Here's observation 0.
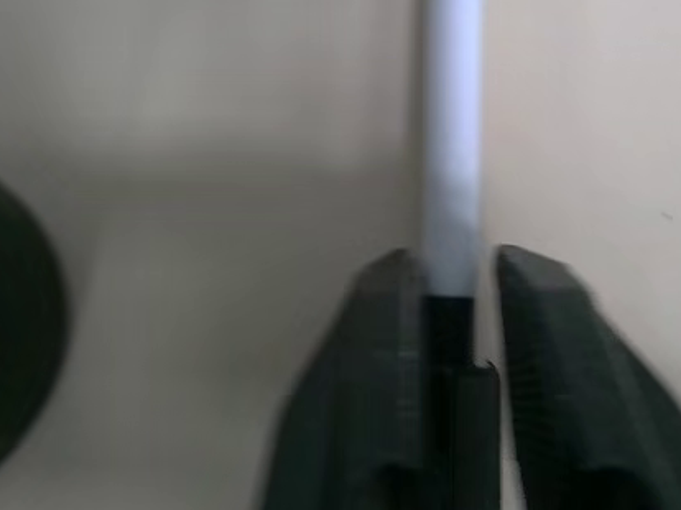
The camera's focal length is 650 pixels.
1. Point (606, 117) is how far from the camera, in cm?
About 10.9 centimetres.
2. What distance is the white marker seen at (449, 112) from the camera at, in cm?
About 10.5 centimetres.
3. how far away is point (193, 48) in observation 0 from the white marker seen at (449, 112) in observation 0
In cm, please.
About 4.7 centimetres.
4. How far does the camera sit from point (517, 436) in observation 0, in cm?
About 7.6 centimetres.
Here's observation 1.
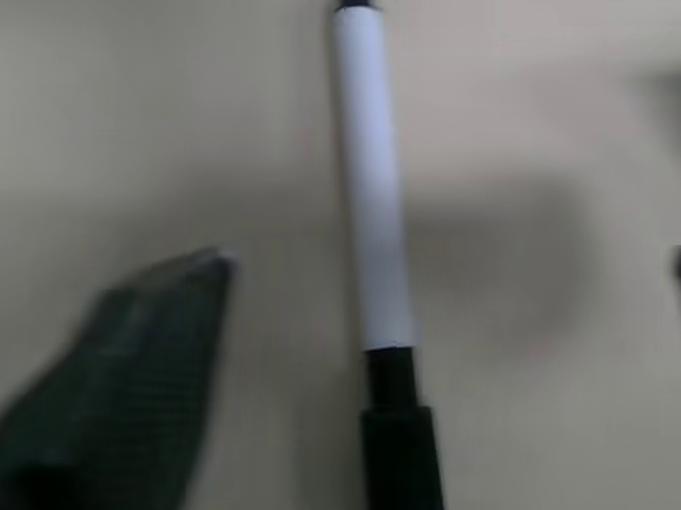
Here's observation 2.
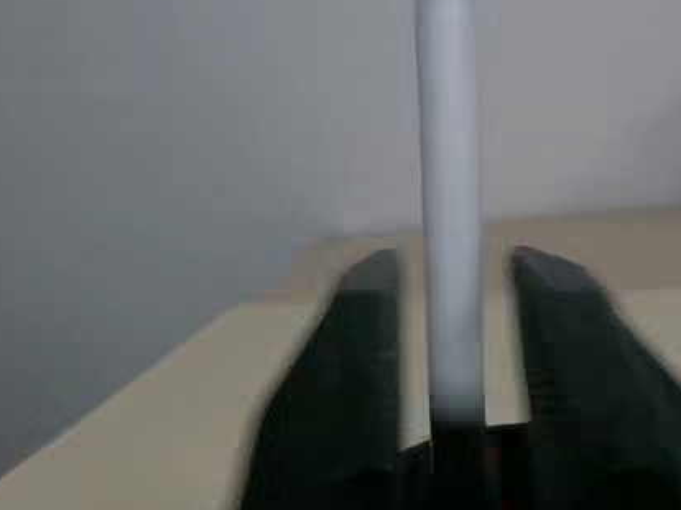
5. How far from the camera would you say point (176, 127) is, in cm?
About 83.0 centimetres.
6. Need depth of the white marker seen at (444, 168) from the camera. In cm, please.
About 8.7 centimetres.
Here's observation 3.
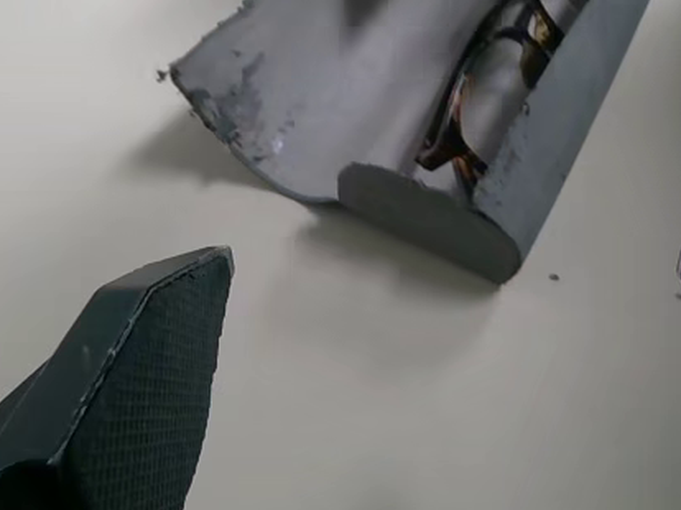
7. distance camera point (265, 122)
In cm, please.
About 22.0 centimetres.
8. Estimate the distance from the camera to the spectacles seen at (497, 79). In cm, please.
About 21.5 centimetres.
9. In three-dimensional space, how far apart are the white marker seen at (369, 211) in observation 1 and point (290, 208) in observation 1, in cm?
About 1.5 centimetres.
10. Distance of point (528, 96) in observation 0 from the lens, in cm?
About 10.9 centimetres.
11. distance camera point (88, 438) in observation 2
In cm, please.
About 45.1 centimetres.
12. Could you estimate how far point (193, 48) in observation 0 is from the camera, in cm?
About 11.6 centimetres.
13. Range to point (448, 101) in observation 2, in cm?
About 8.7 centimetres.
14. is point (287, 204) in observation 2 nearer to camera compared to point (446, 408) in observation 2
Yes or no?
No.
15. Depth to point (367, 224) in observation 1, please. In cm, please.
About 12.0 centimetres.
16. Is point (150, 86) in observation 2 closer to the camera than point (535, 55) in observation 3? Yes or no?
No.
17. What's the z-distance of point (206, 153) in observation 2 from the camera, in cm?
About 82.7 centimetres.
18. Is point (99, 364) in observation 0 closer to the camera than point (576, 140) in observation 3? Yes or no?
Yes.
